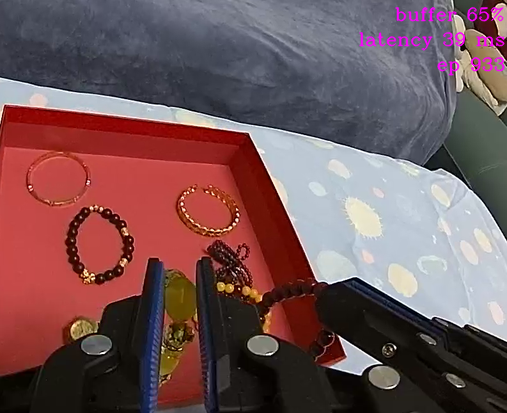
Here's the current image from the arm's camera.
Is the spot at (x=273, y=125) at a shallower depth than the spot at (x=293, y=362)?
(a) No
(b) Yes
(a)

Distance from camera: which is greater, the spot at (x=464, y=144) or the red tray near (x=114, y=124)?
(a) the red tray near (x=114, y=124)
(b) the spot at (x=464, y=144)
(b)

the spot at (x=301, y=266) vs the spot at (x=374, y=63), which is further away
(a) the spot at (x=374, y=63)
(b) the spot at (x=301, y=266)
(a)

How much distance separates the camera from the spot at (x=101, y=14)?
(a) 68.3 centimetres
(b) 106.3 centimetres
(a)

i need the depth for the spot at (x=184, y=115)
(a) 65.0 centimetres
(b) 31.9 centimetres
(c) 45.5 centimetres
(c)

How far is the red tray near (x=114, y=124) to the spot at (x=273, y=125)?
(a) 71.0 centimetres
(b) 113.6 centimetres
(a)

